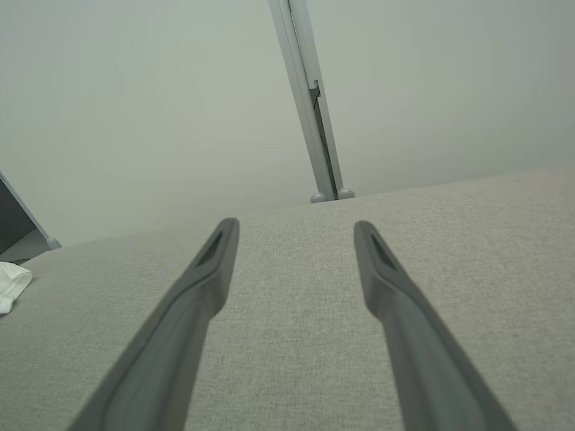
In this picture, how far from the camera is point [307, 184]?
About 72.1 centimeters from the camera.
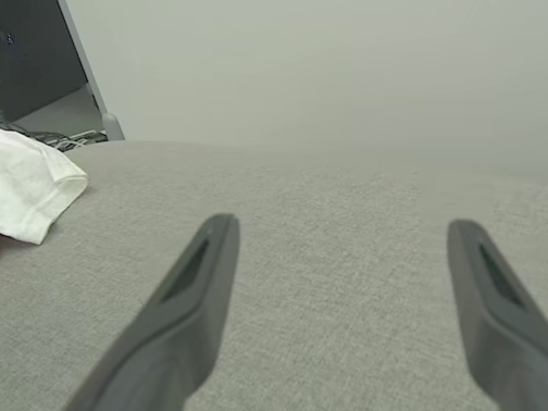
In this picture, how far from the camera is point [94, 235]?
About 41.0 centimeters from the camera.
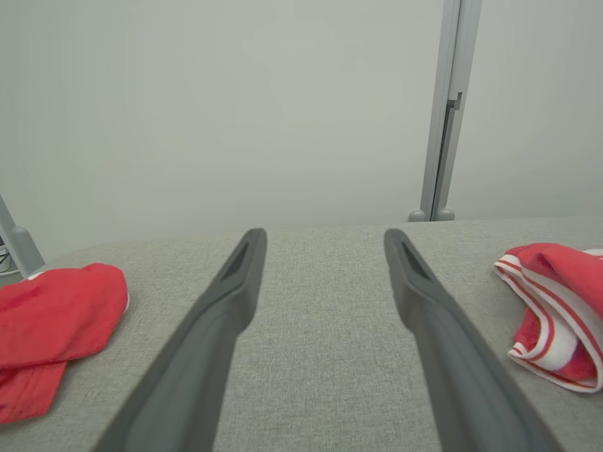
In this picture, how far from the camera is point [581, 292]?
About 17.6 centimeters from the camera.
